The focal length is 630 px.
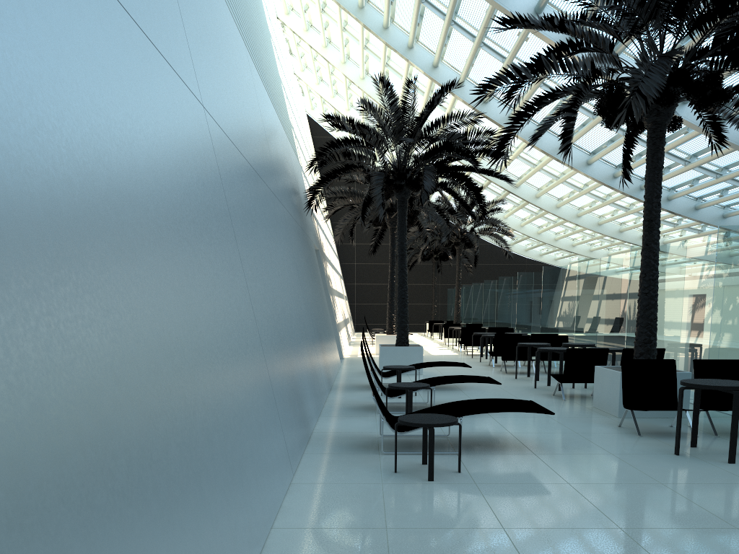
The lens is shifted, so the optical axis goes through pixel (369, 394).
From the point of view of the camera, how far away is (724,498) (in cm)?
510

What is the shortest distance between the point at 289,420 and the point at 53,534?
445 centimetres

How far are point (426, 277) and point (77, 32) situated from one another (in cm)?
3702

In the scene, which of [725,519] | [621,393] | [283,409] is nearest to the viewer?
[725,519]

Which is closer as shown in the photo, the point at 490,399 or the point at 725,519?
the point at 725,519

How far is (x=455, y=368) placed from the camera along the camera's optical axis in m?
16.1

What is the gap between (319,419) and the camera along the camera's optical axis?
8.68 meters

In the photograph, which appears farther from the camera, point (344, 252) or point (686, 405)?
point (344, 252)

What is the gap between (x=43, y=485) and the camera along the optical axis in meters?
1.73

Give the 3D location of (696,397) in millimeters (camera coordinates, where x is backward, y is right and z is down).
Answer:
(-6910, 3586, 42)

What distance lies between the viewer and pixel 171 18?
15.7ft

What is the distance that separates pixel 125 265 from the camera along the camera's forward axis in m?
2.71

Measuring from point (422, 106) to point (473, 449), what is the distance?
66.2 feet

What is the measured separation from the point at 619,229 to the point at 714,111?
56.7 ft

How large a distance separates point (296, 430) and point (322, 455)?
1.25 feet

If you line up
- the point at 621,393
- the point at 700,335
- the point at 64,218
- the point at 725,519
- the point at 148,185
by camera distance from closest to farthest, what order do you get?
the point at 64,218
the point at 148,185
the point at 725,519
the point at 621,393
the point at 700,335

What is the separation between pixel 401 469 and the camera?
5.99m

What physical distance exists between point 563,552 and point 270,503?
2.03 meters

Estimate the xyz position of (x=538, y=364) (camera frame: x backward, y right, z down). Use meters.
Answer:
(-13.29, 3.58, -0.62)

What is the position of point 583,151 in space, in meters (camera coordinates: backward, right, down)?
(-20.14, 6.85, -7.76)

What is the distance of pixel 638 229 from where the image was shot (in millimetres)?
26419

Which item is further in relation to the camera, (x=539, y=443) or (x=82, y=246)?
(x=539, y=443)

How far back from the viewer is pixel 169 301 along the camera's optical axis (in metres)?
3.22
